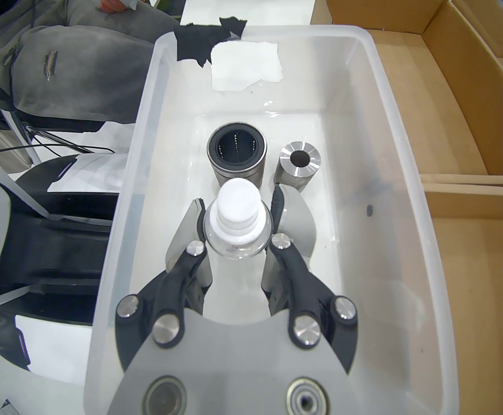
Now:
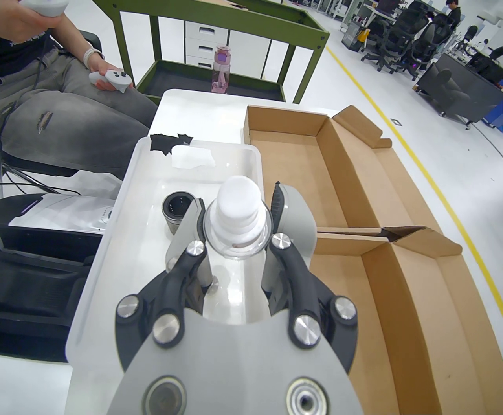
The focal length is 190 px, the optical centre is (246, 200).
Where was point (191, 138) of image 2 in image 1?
[243, 23]
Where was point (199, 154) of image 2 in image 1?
[257, 57]
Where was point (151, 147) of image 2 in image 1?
[179, 55]
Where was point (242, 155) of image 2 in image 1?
[330, 54]
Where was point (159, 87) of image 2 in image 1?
[179, 6]
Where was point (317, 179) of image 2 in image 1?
[435, 99]
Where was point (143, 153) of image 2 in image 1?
[167, 68]
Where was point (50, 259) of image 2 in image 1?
[99, 221]
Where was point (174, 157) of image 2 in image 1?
[215, 69]
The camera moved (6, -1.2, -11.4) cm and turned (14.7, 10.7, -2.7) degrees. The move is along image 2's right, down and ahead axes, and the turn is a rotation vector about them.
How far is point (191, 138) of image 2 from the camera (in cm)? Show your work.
Match in image 1: (243, 23)
Lens distortion: too large to triangulate
Depth by eye ≈ 30.5 cm
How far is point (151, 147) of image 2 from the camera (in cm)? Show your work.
Match in image 1: (179, 55)
Lens distortion: too large to triangulate
Depth by eye ≈ 31.2 cm
